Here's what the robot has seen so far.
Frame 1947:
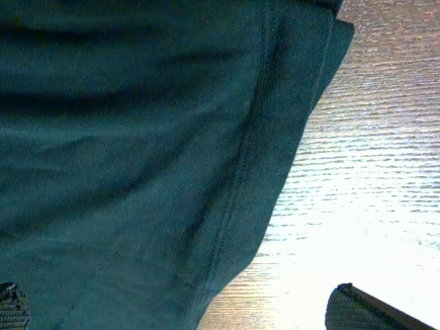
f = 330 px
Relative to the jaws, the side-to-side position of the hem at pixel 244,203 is 0.035 m right.
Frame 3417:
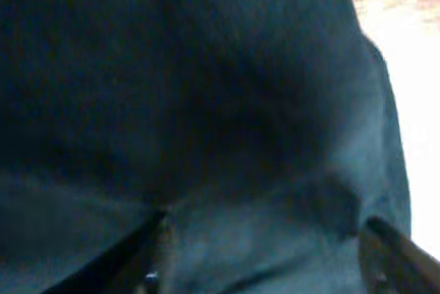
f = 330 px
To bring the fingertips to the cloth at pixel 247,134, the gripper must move 0.005 m left, 0.028 m up and 0.007 m forward.
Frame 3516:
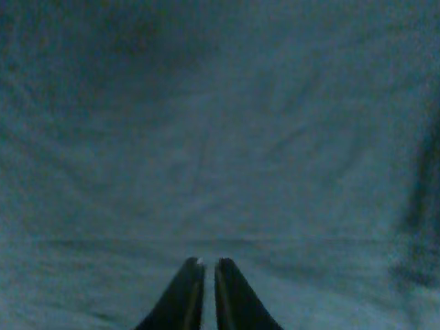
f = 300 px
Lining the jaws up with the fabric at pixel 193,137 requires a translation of 0.011 m left and 0.006 m up.
